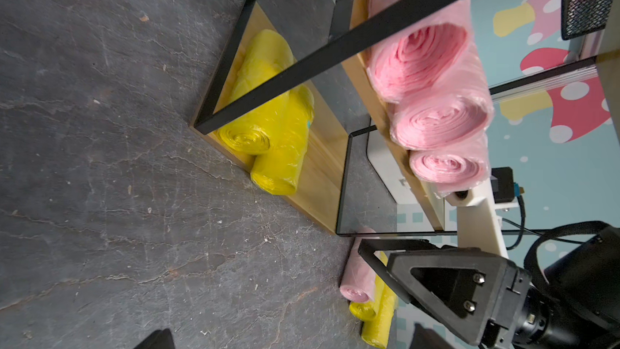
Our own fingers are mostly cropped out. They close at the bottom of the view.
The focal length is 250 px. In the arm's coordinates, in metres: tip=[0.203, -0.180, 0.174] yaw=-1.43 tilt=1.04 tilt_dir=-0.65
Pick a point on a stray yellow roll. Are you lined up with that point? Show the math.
Stray yellow roll: at (276, 167)
Where the gripper would land if lowered vertically: (135, 299)
Error right in the picture ≈ 0.110 m
Error up in the picture ≈ 0.121 m
Picture right, in the arm's axes = (cos(yaw), sin(yaw)) = (cos(-1.43), sin(-1.43)) = (0.140, -0.990)
Picture up, in the arm's axes = (-sin(yaw), cos(yaw)) = (0.990, 0.140)
Move = error right · picture right + error up · picture up = 0.110 · (0.140, -0.990) + 0.121 · (0.990, 0.140) = (0.135, -0.092) m
Goal = tip + move = (0.203, -0.180) + (0.135, -0.092) = (0.338, -0.272) m
Length of the move = √(0.135² + (-0.092)²) = 0.163 m
Lined up (within 0.02 m)? 0.163 ≥ 0.02, so no
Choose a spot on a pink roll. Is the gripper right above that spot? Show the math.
Pink roll: at (413, 57)
Where the gripper would land if lowered vertically: (135, 299)
Error right in the picture ≈ 0.073 m
Error up in the picture ≈ 0.145 m
Picture right, in the arm's axes = (cos(yaw), sin(yaw)) = (cos(-1.43), sin(-1.43)) = (0.140, -0.990)
Picture up, in the arm's axes = (-sin(yaw), cos(yaw)) = (0.990, 0.140)
Move = error right · picture right + error up · picture up = 0.073 · (0.140, -0.990) + 0.145 · (0.990, 0.140) = (0.154, -0.052) m
Goal = tip + move = (0.203, -0.180) + (0.154, -0.052) = (0.357, -0.232) m
Length of the move = √(0.154² + (-0.052)²) = 0.163 m
Lined up (within 0.02 m)? 0.163 ≥ 0.02, so no
